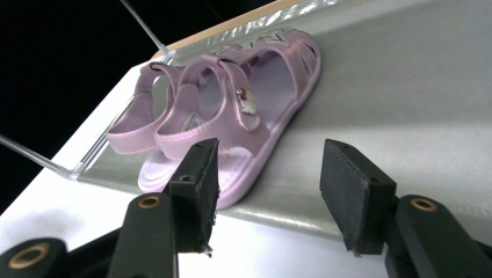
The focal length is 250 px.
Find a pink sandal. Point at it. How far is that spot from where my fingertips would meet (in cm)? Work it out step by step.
Where the fingertips would meet: at (265, 153), depth ≈ 11.2 cm
Pink sandal: at (238, 108), depth ≈ 14.2 cm
Ahead = object depth - fingertip depth = 14.2 - 11.2 = 3.0 cm
Right of the fingertips ≈ -1.3 cm
Down from the fingertips ≈ -2.4 cm
Straight-line distance = √(ahead² + right² + down²) = √(3.0² + (-1.3)² + (-2.4)²) = 4.1 cm
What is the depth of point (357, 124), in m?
0.16
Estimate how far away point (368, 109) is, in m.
0.16
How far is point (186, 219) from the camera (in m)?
0.07
